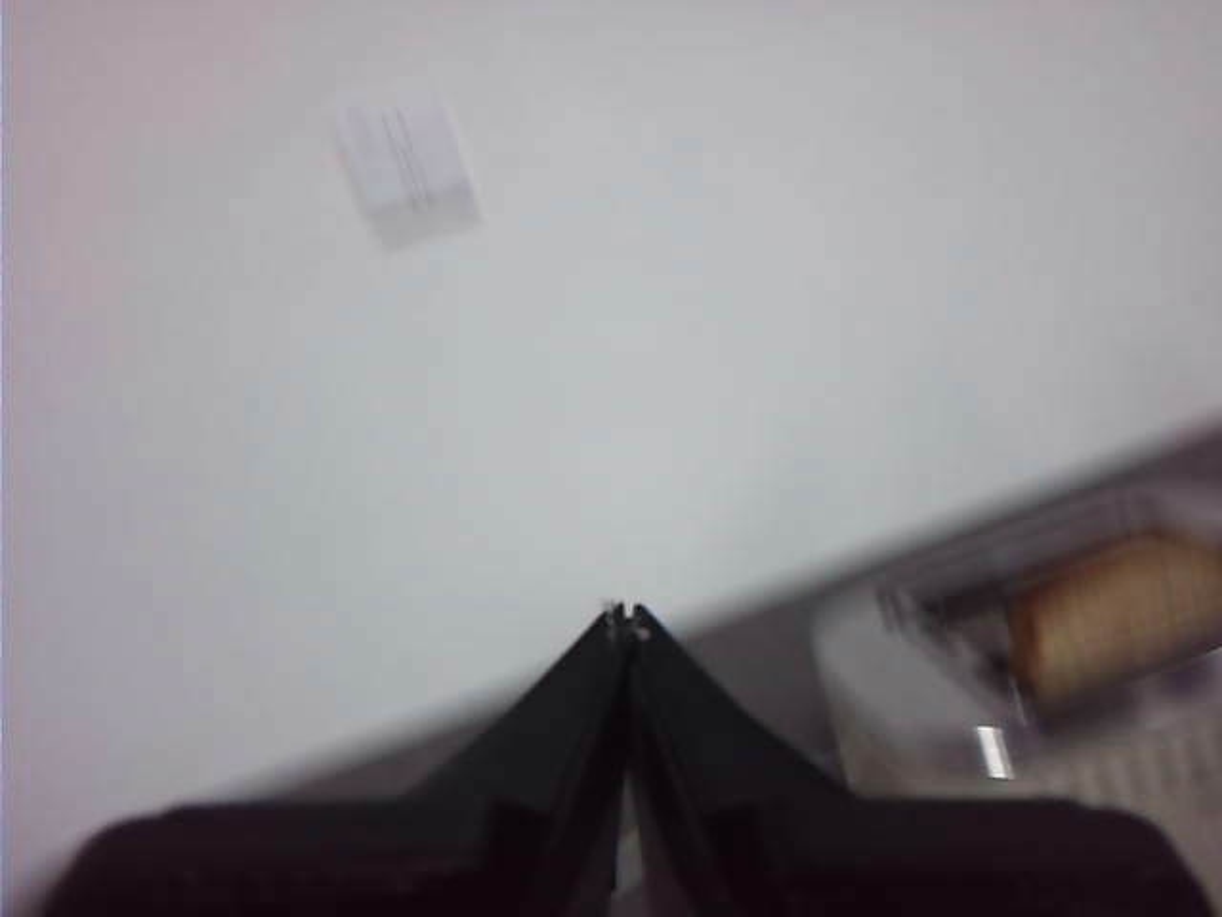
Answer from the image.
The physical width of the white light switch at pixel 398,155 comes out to 9.5 centimetres.
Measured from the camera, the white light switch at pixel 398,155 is 73.9 centimetres away.
